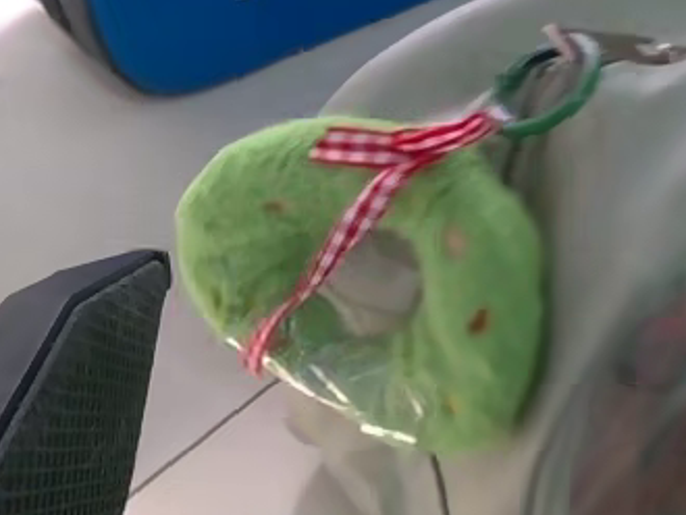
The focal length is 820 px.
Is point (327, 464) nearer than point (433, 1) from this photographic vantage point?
Yes

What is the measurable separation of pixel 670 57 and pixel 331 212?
0.223 feet

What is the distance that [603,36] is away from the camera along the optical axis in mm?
152

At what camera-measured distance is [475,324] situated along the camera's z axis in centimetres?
13.7

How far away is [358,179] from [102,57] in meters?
0.260

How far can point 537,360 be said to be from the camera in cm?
14.2

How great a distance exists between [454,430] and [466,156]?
0.161 feet

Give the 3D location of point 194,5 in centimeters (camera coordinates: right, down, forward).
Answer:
(-6.6, -11.3, 36.4)

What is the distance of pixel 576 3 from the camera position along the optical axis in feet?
0.582

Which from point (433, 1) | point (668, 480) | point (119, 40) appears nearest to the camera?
point (668, 480)

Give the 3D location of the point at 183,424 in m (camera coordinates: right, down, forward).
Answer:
(-0.053, 0.056, 0.279)

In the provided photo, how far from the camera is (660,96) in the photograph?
0.136m

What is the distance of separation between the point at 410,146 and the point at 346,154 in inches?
0.48

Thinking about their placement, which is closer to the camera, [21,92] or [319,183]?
[319,183]

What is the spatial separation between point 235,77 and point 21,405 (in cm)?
35.4

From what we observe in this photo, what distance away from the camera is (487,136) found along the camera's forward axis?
143 millimetres

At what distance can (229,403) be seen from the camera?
284 millimetres

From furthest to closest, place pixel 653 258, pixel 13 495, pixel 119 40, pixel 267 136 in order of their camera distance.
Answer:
pixel 119 40 → pixel 267 136 → pixel 653 258 → pixel 13 495

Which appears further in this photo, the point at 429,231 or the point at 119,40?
the point at 119,40

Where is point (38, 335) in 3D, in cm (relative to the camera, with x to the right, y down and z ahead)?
(-2.7, 0.7, 7.5)

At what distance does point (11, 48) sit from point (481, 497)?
384 millimetres

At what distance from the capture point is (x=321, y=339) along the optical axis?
6.36 inches

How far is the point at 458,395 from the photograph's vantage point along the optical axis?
143mm
